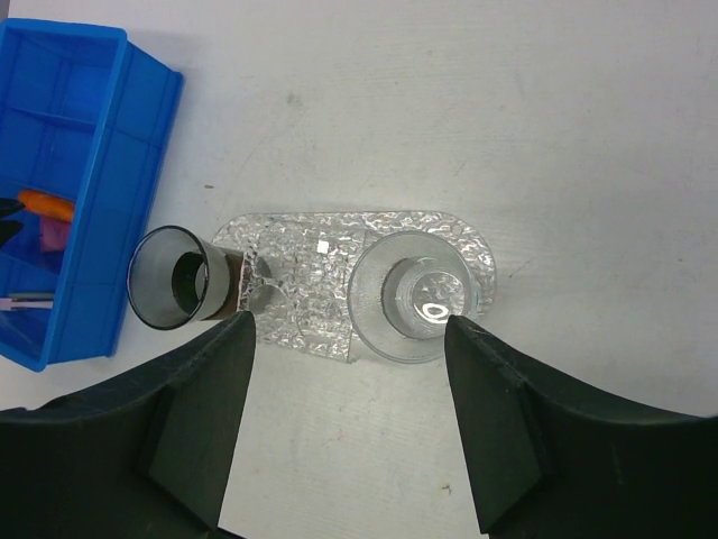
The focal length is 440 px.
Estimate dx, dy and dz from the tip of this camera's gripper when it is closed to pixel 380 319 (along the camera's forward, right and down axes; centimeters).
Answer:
(16.3, 2.0, 1.8)

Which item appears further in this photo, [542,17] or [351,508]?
[351,508]

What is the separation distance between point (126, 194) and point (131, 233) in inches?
1.76

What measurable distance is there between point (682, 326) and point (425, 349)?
7.64 inches

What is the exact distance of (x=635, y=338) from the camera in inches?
12.82

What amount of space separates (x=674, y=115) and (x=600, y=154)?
5.6 cm

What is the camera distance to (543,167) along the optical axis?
35.7cm

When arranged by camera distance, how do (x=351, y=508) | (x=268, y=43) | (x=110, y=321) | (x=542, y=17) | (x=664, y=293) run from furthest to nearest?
1. (x=110, y=321)
2. (x=268, y=43)
3. (x=351, y=508)
4. (x=542, y=17)
5. (x=664, y=293)

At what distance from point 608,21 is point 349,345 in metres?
0.341

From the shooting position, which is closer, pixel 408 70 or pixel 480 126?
pixel 480 126

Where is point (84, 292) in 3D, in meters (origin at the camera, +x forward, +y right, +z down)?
(0.451, -0.280, 0.025)

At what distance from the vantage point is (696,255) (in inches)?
12.42

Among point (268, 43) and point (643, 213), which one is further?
point (268, 43)

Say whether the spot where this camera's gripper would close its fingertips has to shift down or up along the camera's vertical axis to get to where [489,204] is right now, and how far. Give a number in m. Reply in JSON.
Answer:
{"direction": "up", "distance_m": 0.071}

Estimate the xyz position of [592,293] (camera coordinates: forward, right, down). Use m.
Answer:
(0.338, 0.182, 0.020)

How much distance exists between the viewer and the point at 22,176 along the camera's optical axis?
53.7 centimetres

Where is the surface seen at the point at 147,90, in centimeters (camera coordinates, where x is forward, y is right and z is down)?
(45.8, -21.9, -18.6)

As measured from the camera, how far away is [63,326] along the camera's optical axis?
0.437 meters

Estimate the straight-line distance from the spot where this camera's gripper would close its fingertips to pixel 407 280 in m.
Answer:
0.210

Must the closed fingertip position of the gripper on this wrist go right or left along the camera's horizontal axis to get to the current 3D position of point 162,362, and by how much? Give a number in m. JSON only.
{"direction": "left", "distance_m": 0.040}

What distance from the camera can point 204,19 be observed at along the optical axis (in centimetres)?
49.2

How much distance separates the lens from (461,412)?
0.419 feet

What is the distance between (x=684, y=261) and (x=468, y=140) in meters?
0.187

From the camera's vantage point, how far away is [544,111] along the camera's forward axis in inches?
14.12

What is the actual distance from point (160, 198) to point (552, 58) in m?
0.417

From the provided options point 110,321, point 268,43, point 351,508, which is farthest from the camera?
point 110,321

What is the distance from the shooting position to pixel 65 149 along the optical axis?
551mm
